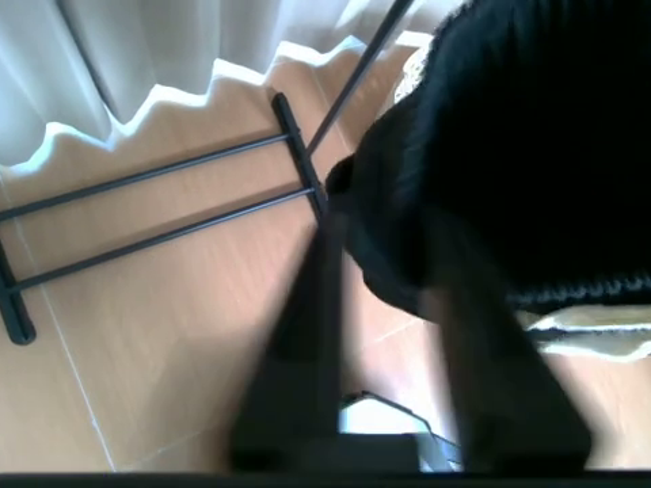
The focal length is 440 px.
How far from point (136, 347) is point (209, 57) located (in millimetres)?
713

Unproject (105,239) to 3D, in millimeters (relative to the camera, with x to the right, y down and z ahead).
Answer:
(-535, -12, 1098)

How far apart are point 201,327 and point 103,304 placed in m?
0.23

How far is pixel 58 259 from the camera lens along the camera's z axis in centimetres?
106.5

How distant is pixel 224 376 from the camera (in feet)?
3.62

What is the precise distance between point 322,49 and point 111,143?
62.0 cm

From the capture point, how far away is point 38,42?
0.82 meters

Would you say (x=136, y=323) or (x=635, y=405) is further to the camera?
(x=635, y=405)

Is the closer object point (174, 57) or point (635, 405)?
point (174, 57)

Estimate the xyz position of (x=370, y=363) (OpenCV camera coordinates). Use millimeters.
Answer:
(125, 328, 1201)

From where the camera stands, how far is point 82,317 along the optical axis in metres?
1.05

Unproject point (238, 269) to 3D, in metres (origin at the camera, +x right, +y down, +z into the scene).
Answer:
(-0.226, 0.065, 1.161)

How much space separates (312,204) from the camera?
1.23 metres

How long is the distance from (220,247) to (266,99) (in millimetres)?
454

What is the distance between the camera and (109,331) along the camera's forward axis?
1062 millimetres

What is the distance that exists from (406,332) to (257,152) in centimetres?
65.8

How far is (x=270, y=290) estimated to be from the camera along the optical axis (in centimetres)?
116.5

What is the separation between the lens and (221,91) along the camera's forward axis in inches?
49.35

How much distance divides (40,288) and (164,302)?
0.895 ft

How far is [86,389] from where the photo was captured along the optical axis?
1.02 m

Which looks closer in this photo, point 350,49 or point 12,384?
point 12,384
